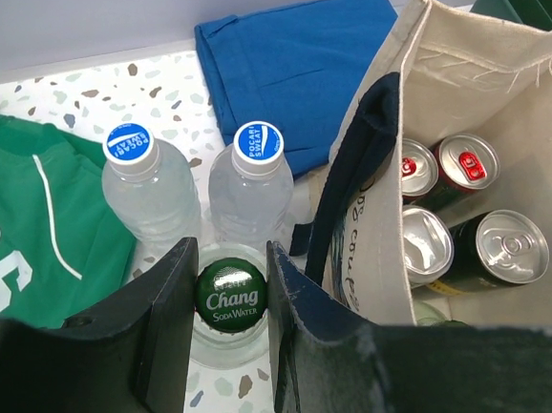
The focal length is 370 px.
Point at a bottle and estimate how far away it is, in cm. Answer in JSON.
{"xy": [149, 191], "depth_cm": 24.1}
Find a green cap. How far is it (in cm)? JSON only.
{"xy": [230, 289], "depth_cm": 12.6}
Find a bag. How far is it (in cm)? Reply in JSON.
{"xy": [477, 72], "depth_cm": 22.8}
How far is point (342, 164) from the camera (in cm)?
22.3
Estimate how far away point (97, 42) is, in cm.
47.4
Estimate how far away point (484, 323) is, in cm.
35.4
